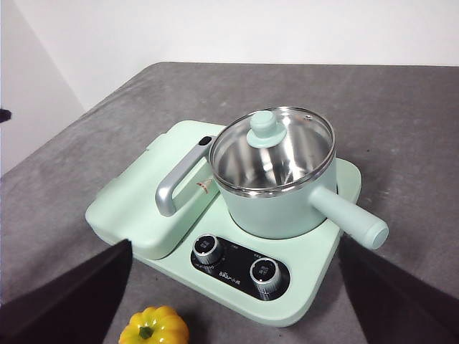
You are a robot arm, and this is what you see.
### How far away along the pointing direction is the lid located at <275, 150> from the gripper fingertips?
26.8 cm from the fingertips.

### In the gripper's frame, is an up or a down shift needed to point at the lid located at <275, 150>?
You'd move down.

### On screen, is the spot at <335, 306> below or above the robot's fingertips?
In the shot, the spot at <335, 306> is below the robot's fingertips.

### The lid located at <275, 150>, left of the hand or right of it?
Going by the photo, right.

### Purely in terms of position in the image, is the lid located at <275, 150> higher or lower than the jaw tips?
In the image, the lid located at <275, 150> appears higher than the jaw tips.

